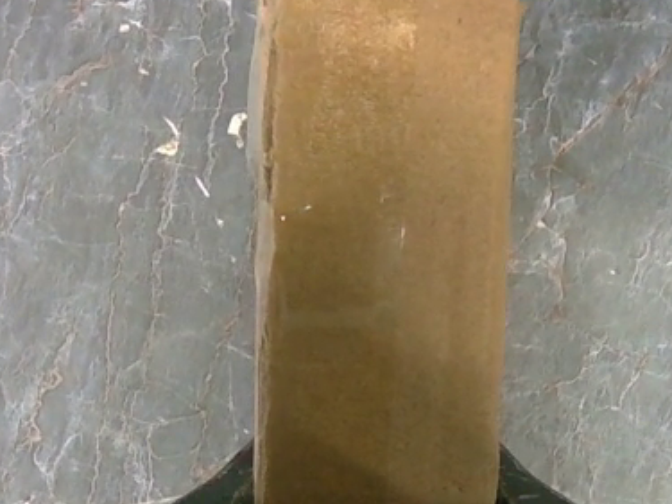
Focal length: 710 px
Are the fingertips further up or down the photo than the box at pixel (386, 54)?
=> down
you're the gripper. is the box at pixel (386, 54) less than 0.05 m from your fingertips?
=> no
